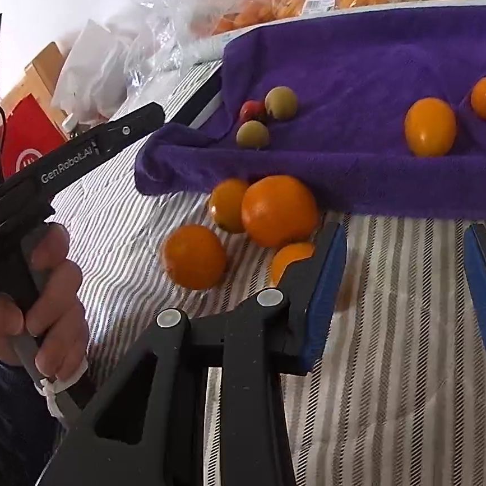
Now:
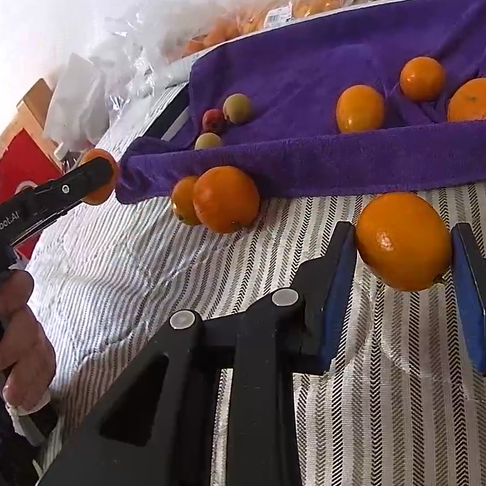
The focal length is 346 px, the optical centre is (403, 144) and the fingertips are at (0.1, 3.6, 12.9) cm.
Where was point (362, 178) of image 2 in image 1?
[437, 204]
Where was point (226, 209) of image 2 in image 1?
[283, 224]
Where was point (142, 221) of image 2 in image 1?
[167, 218]
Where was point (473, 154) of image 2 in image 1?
out of view
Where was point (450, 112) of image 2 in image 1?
out of view
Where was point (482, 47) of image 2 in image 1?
out of view
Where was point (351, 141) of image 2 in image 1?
[430, 166]
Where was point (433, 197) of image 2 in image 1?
out of view
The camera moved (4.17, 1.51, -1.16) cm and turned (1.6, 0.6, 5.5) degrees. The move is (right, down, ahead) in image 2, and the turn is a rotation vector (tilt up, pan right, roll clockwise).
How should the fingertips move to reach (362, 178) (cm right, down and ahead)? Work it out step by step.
In image 1: (437, 204)
Lens distortion: small
Corrected for the turn = (437, 204) rotated by (-1.6, -0.6, -5.5) degrees = (440, 211)
Shift in x = 440 - 362 = 78 px
Pixels from centre = 440 - 403 = 37 px
Depth = (focal length × move right - pixels from centre × move ahead) / shift = (346 × 4.17 - 37 × (-1.16)) / 78 = (1442.82 - (-42.92)) / 78 = 1485.74 / 78 = 19.0 cm
Right of the camera = (x - centre x) × depth / focal length = (362 - 403) × 19.0 / 346 = -2.3 cm
Down from the camera = (y - centre y) × depth / focal length = (178 - 144) × 19.0 / 346 = 1.9 cm
Offset = (right, down, depth) - fingertips = (-2.3, 1.9, 19.0) - (0.1, 3.6, 12.9) = (-2.4, -1.7, 6.1) cm
Would the fingertips close on that exact spot? no
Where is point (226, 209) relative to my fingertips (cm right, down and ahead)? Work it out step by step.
In image 1: (283, 224)
Lens distortion: too large to triangulate
Estimated depth ≈ 17.7 cm
Right of the camera ≈ -10.1 cm
Down from the camera ≈ 3.7 cm
Offset = (right, down, depth) - fingertips = (-10.1, 3.7, 17.7) - (0.1, 3.6, 12.9) = (-10.2, 0.1, 4.8) cm
Would the fingertips close on that exact spot? no
